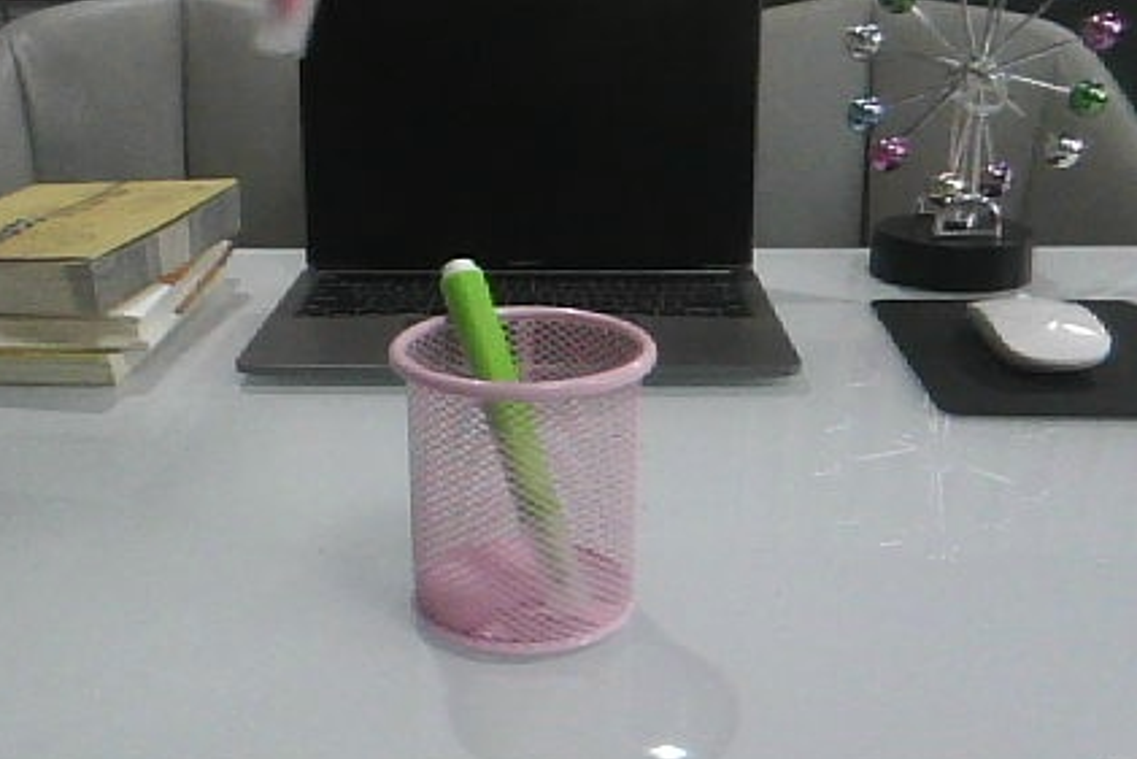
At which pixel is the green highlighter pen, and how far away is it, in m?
(482, 322), 0.468 m
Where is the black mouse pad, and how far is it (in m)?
(962, 357), 0.738 m
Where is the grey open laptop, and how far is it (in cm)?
(573, 125), 87.2 cm
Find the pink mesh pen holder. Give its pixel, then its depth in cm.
(525, 422), 41.9 cm
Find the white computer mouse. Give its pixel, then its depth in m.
(1038, 333), 0.706 m
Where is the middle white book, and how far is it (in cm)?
(139, 320), 71.7 cm
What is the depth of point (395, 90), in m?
0.873
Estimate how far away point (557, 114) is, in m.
0.871
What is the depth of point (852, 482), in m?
0.593
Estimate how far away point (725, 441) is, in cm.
64.2
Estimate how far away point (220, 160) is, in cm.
125.3
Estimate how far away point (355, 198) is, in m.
0.889
